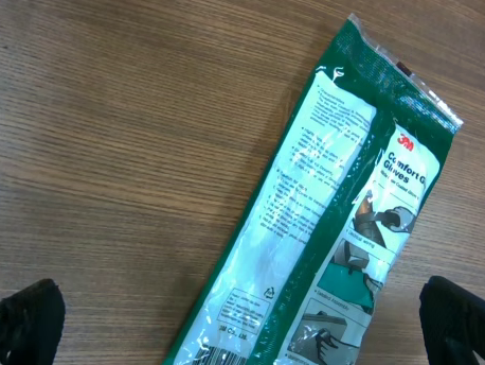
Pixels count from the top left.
- Are my fingertips within 11 inches of the long green packet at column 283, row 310? Return a boolean.
- true
